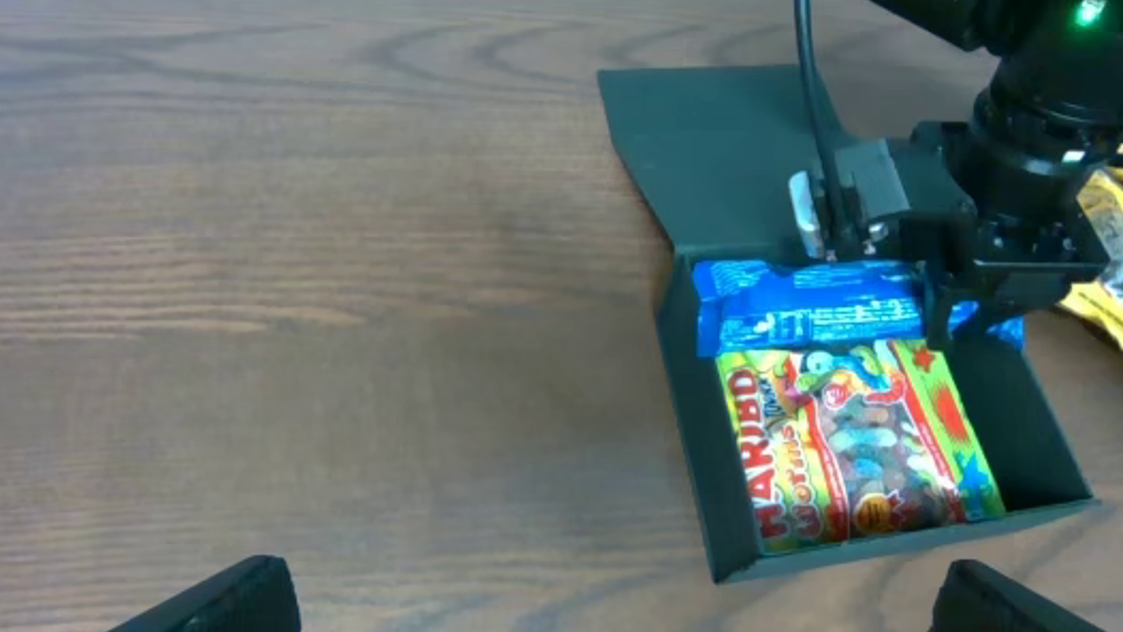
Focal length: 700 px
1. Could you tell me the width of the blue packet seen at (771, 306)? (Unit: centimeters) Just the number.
4.3
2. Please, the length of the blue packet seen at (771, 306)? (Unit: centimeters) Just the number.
11.8
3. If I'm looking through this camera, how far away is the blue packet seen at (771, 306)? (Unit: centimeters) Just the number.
38.5
